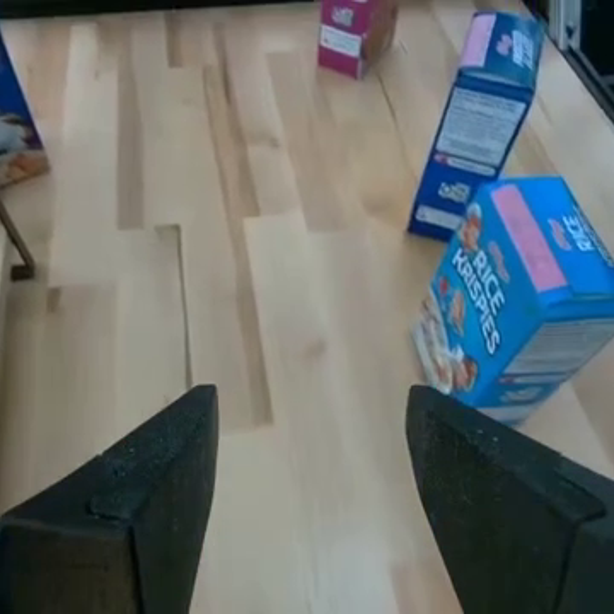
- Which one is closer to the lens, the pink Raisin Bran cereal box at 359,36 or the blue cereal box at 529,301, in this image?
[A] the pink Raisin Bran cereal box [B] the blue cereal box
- B
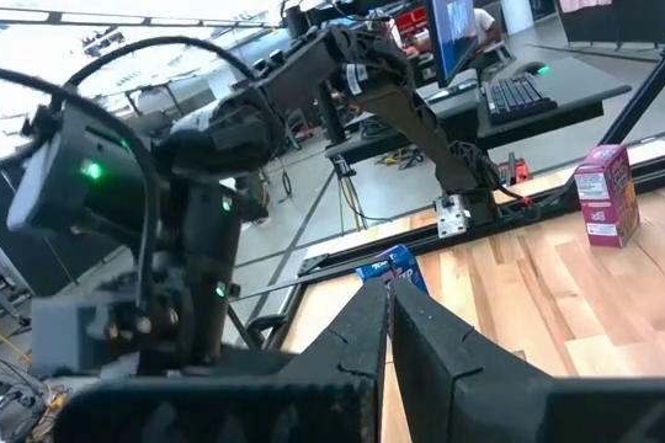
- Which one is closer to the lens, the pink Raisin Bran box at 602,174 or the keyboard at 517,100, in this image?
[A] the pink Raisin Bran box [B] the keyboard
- A
